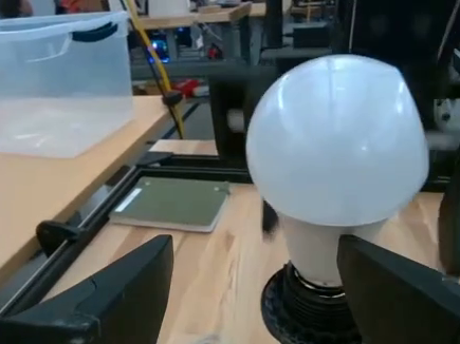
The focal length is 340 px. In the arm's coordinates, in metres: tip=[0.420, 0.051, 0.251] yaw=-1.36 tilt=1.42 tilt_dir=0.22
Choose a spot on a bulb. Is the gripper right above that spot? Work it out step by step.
Bulb: pixel (337, 150)
Spot straight below the gripper: below the picture
Offset right in the picture ~ 0.024 m
Offset up in the picture ~ 0.006 m
Picture right, in the arm's axes = (cos(yaw), sin(yaw)) = (cos(-1.36), sin(-1.36)) = (0.209, -0.978)
Picture up, in the arm's axes = (-sin(yaw), cos(yaw)) = (0.978, 0.209)
Move = offset right * picture right + offset up * picture up = 0.024 * (0.209, -0.978) + 0.006 * (0.978, 0.209) = (0.011, -0.022) m
Target = tip + move = (0.420, 0.051) + (0.011, -0.022) = (0.431, 0.029) m
Distance to move = sqrt(0.011**2 + (-0.022)**2) = 0.025 m
Lined up (within 0.02 m)? 0.025 >= 0.02, so no
